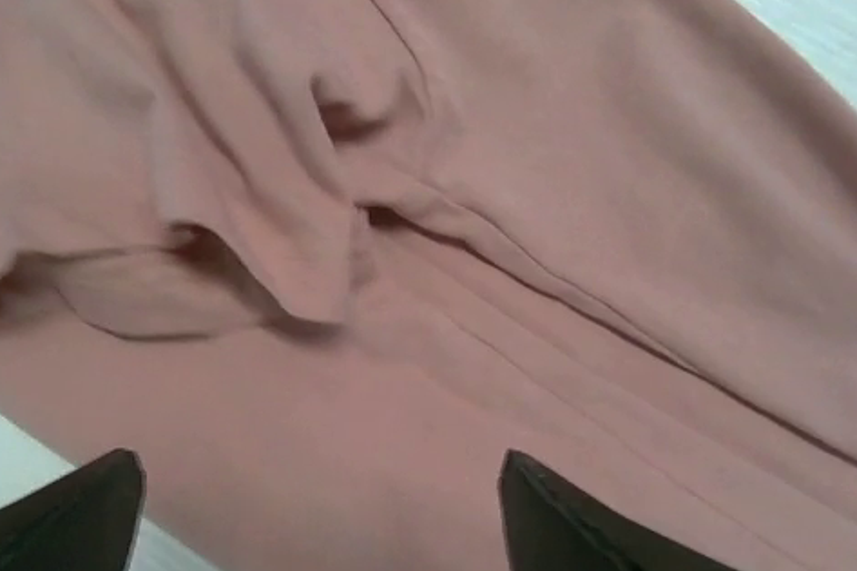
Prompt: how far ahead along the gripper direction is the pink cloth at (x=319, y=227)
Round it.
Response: Around 11 cm.

